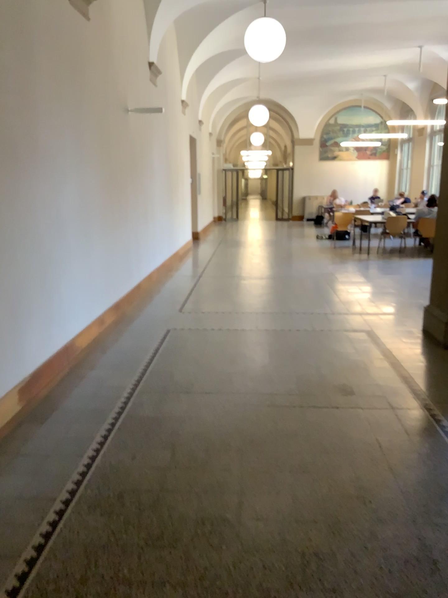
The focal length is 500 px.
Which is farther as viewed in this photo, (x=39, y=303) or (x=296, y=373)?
(x=296, y=373)

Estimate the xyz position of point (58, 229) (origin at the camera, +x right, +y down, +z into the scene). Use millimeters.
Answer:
(-1296, -499, 3955)

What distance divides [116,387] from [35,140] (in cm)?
188

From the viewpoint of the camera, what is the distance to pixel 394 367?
4191 mm

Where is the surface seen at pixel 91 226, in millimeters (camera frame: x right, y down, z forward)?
(-1250, -622, 4758)

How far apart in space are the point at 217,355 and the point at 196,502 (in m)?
2.13

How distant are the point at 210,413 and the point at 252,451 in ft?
1.82

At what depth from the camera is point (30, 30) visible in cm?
343

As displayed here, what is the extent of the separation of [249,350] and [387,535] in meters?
2.54

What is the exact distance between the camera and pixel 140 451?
2893mm

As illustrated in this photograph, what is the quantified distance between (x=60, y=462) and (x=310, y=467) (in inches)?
53.8

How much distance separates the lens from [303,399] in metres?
3.59

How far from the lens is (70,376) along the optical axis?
405 centimetres

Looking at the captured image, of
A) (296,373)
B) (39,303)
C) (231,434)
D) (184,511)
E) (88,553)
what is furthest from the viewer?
(296,373)

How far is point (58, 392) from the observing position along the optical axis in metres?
3.72

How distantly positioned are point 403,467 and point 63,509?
5.80ft

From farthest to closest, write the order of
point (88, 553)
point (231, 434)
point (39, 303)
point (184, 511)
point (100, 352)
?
point (100, 352) > point (39, 303) > point (231, 434) > point (184, 511) > point (88, 553)

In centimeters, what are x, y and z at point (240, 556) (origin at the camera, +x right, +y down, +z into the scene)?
(7, 108, 207)

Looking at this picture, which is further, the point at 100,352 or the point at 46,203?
the point at 100,352

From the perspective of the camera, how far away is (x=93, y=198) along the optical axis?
190 inches

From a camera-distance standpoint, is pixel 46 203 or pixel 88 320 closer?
pixel 46 203

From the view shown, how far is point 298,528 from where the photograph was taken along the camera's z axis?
7.33 feet

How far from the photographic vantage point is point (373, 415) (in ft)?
10.9
